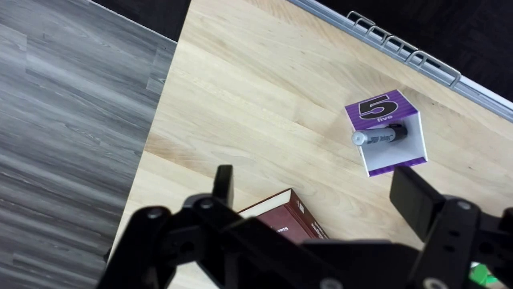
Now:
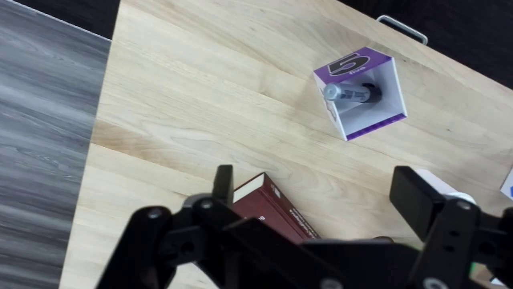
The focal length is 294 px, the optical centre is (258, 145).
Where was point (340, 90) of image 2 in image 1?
[366, 138]
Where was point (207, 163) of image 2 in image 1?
[241, 175]
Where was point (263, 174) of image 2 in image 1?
[290, 190]
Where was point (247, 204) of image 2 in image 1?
[273, 216]
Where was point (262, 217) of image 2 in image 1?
[285, 228]
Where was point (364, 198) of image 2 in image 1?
[381, 219]
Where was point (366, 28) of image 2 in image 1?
[398, 73]
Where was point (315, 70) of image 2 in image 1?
[346, 107]
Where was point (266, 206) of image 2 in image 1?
[291, 219]
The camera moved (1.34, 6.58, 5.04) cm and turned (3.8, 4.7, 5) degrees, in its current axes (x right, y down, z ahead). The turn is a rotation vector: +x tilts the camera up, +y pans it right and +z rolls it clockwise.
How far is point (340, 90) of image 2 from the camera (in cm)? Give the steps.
Match in image 1: (366, 138)
Lens distortion: small
Without the rotation = (366, 138) rotated by (-3.8, -4.7, -5) degrees = (339, 149)
Disparity in y = 149 - 90 = 59 px
Pixels from centre = 149 - 145 = 4 px
Depth = (focal length × move down - pixels from centre × move ahead) / disparity = (294 × 6.58 - 4 × 5.04) / 59 = (1934.52 - 20.16) / 59 = 1914.36 / 59 = 32.4 cm
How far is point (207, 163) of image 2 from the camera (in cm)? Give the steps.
Match in image 1: (241, 175)
Lens distortion: small
Without the rotation = (241, 175) rotated by (-3.8, -4.7, -5) degrees = (220, 198)
Disparity in y = 198 - 163 = 35 px
Pixels from centre = 198 - 145 = 53 px
Depth = (focal length × move down - pixels from centre × move ahead) / disparity = (294 × 6.58 - 53 × 5.04) / 35 = (1934.52 - 267.12) / 35 = 1667.4 / 35 = 47.6 cm
